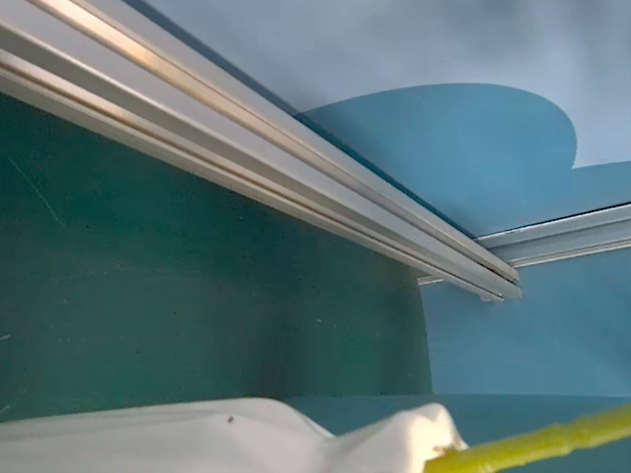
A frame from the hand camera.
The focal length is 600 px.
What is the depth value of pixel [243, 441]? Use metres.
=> 0.117 metres
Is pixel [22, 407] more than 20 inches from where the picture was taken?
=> no
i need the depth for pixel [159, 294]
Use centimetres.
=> 29.7 centimetres
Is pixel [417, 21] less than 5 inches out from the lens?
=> no
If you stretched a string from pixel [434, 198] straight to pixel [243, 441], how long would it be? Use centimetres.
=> 43.6 centimetres
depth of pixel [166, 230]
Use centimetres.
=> 31.2 centimetres
